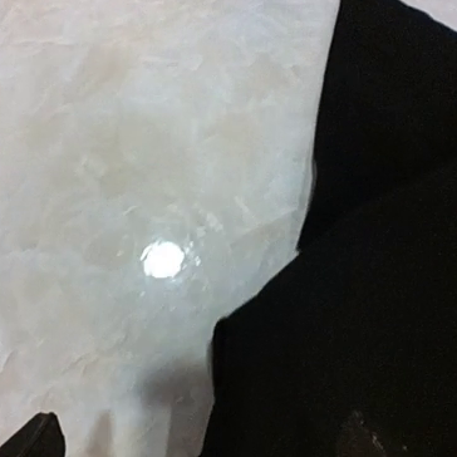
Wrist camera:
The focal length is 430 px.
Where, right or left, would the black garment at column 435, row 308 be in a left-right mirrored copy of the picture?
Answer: left
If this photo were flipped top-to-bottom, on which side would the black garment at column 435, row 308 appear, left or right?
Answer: right
